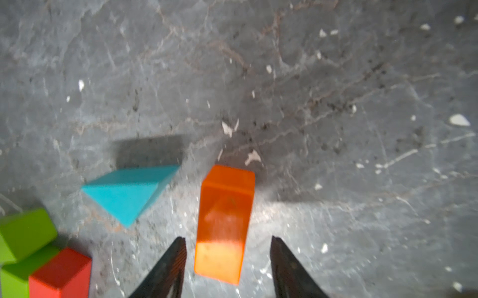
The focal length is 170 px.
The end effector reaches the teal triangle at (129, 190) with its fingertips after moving 2.4 inches to the left, 0.9 inches up and 0.6 inches forward.
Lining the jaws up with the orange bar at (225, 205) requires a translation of 0.2 inches to the left and 0.9 inches up.
